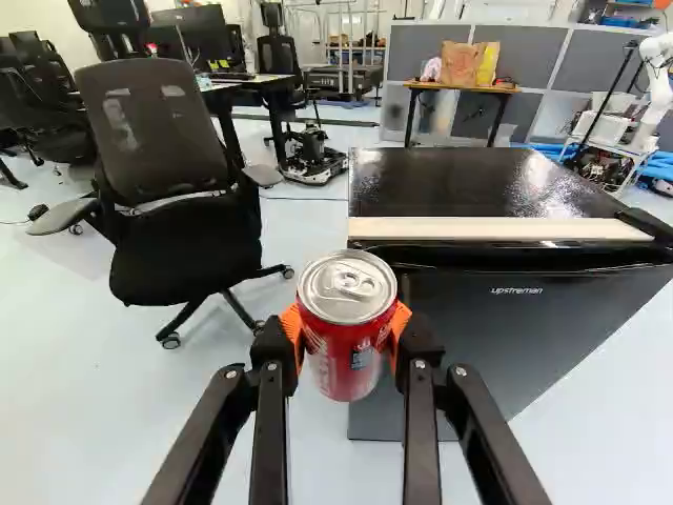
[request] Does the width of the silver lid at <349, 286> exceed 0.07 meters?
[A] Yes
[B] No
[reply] [B]
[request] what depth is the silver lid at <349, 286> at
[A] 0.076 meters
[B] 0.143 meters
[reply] [B]
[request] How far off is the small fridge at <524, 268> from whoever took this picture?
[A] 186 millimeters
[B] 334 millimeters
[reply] [B]
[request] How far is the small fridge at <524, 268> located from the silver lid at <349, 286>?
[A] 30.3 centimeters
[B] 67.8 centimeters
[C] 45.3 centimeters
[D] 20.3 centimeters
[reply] [A]
